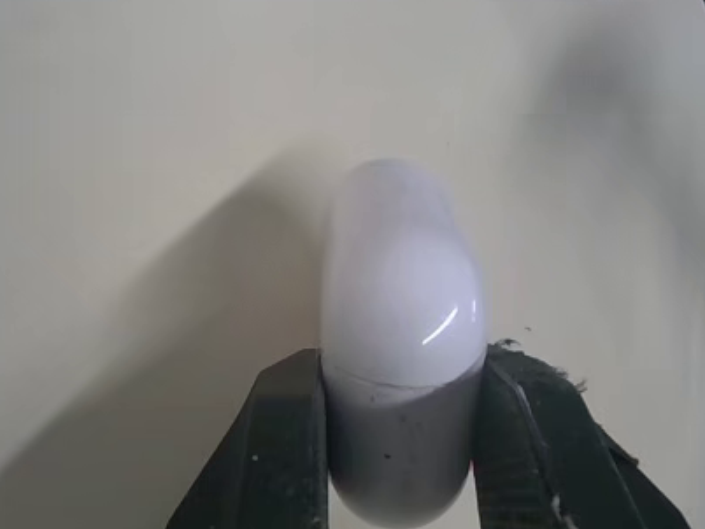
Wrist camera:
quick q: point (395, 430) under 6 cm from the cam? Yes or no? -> no
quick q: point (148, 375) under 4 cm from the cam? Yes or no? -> no
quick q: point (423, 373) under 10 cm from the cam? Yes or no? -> yes
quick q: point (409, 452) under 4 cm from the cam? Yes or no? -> no
